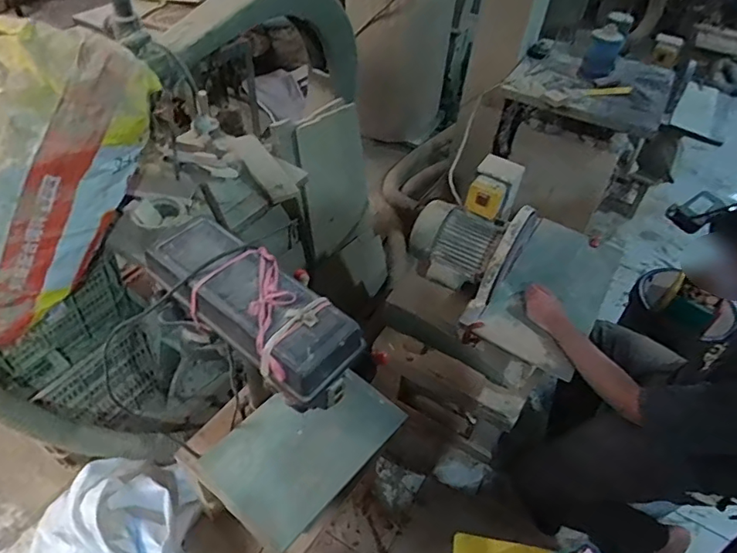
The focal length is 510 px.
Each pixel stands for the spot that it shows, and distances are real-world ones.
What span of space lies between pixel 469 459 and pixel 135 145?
4.094ft

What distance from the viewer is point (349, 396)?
1082 mm

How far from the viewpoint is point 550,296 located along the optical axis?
1.193m

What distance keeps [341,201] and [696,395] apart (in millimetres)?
1152

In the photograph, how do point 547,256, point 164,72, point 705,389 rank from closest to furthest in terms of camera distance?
point 705,389 < point 164,72 < point 547,256

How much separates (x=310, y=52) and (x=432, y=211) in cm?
67.2

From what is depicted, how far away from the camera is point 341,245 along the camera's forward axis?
1806 millimetres

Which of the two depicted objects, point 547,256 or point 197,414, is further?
point 197,414

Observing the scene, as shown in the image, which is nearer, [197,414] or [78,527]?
[78,527]

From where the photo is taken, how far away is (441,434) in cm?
159.1

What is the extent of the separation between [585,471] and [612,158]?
43.97 inches

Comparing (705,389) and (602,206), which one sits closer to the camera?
(705,389)

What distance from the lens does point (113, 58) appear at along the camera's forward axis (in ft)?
2.939

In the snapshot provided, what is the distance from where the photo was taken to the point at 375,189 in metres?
2.396

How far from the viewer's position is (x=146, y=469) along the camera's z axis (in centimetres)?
141.4

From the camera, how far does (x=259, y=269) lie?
83.9cm

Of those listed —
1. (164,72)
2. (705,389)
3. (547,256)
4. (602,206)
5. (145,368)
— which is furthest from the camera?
(602,206)

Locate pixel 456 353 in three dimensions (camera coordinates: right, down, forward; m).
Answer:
(0.247, 0.217, 1.449)

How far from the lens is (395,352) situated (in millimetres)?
1483

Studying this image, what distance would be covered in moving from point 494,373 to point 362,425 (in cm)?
51.6

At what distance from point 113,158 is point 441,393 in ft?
3.284

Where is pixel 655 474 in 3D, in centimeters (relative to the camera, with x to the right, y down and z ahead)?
(59.3, 41.0, 106.2)

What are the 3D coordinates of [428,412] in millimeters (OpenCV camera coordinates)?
(186, 422, 1599)
